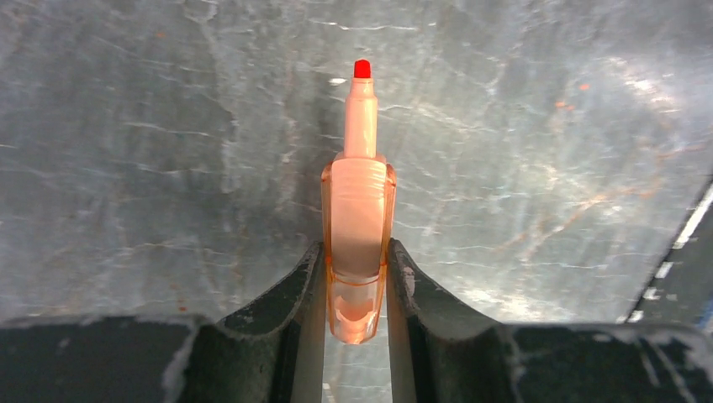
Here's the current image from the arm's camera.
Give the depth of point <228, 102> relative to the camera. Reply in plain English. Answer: Estimated at 0.131 m.
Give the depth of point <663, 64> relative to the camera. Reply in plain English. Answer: Estimated at 0.181 m.
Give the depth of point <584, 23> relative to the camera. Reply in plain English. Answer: Estimated at 0.162 m.
